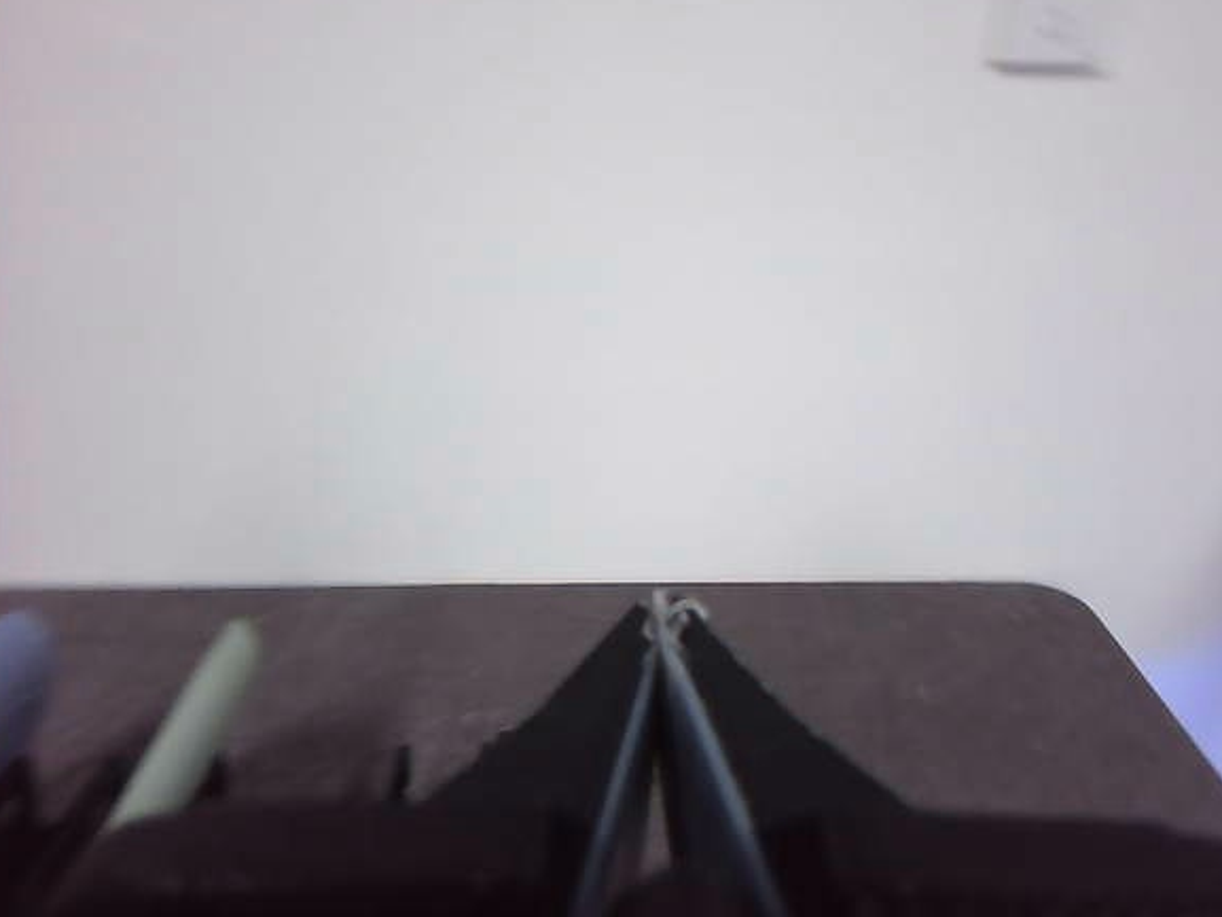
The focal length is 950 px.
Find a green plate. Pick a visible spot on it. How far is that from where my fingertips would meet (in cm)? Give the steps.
Where the fingertips would meet: pixel (668, 625), depth ≈ 13.4 cm
Green plate: pixel (189, 729), depth ≈ 49.1 cm
Forward = object depth - fingertip depth = 49.1 - 13.4 = 35.7 cm
Right of the fingertips ≈ -24.5 cm
Down from the fingertips ≈ 12.2 cm
Straight-line distance = √(forward² + right² + down²) = √(35.7² + (-24.5)² + 12.2²) = 45.0 cm
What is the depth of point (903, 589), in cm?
90.7
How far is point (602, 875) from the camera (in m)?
0.085
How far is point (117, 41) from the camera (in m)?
0.726
